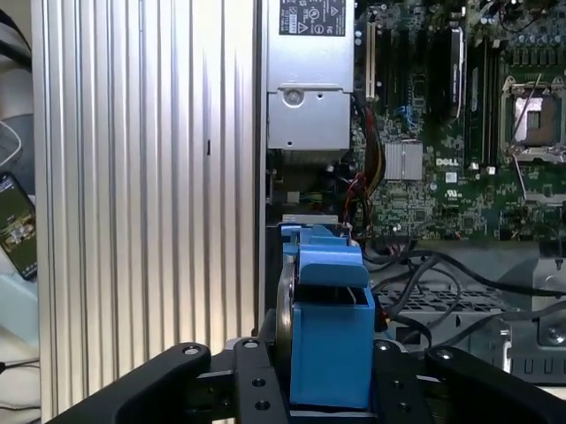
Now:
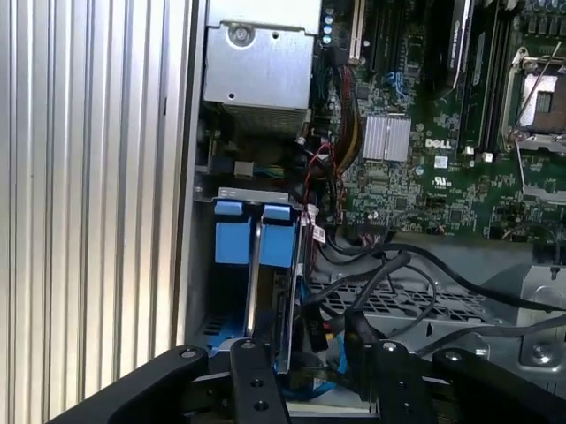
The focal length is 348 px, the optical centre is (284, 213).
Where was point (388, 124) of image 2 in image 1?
[403, 149]
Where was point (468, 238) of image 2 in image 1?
[481, 240]
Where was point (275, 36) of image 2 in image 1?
[320, 96]
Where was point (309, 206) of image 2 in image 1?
[347, 224]
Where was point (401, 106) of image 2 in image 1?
[413, 133]
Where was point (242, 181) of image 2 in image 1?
[290, 207]
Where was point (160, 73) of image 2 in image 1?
[203, 120]
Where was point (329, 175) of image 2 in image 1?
[361, 197]
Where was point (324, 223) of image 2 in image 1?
[355, 237]
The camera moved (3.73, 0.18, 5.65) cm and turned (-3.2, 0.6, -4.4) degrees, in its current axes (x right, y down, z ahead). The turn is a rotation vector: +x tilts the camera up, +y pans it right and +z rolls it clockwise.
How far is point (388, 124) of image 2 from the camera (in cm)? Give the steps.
Match in image 1: (403, 149)
Lens distortion: small
With the camera's turn undone = (403, 149) rotated by (3.2, -0.6, 4.4) degrees = (406, 138)
Parallax in x = 406 - 388 = 18 px
Pixels from centre = 406 - 284 = 122 px
Depth = (focal length * move right - pixels from centre * move ahead) / parallax = (348 * 3.73 - 122 * 5.65) / 18 = (1298.04 - 689.3) / 18 = 608.74 / 18 = 33.8 cm
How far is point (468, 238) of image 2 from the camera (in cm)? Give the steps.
Match in image 1: (481, 240)
Lens distortion: small
With the camera's turn undone = (481, 240) rotated by (3.2, -0.6, 4.4) degrees = (474, 235)
Parallax in x = 474 - 468 = 6 px, too small to triangulate
Depth: about 36.1 cm
